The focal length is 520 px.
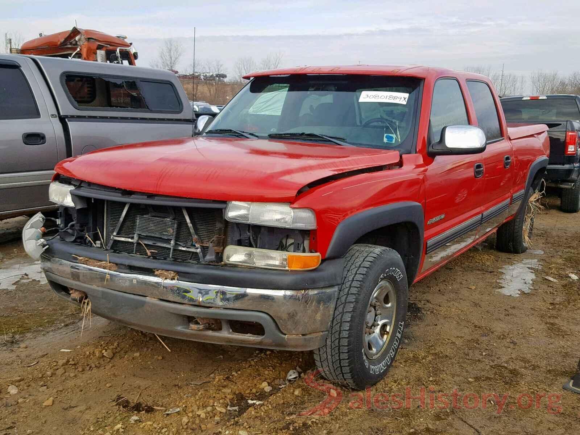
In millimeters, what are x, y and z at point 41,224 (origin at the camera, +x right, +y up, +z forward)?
(-1408, -42, 2977)

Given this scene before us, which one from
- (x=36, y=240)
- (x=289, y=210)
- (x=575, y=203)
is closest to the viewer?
(x=289, y=210)

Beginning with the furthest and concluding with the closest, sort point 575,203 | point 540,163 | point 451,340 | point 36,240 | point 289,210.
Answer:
point 575,203 > point 540,163 > point 451,340 > point 36,240 > point 289,210

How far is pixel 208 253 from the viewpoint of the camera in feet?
8.06

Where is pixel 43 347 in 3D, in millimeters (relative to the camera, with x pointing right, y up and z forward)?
(-1556, -823, 3314)

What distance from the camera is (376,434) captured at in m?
2.45

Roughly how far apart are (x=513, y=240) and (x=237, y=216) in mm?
4165

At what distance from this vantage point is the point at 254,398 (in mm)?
2732

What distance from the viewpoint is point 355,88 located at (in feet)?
11.7

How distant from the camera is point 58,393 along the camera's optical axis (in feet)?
9.07

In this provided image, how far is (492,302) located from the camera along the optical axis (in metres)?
4.34

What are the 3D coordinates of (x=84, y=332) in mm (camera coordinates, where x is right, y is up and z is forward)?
(-1391, -778, 3547)

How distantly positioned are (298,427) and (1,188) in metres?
3.95

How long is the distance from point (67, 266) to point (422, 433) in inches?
76.5

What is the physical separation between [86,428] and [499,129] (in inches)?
158

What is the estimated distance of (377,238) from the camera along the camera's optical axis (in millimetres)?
3125

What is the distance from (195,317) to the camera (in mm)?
2457

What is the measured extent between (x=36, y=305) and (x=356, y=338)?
2689mm

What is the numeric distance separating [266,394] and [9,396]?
1.34m

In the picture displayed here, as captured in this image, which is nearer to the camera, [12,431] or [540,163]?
[12,431]

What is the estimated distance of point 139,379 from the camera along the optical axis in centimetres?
293

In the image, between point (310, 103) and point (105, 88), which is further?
point (105, 88)

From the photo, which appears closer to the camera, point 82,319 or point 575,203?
point 82,319
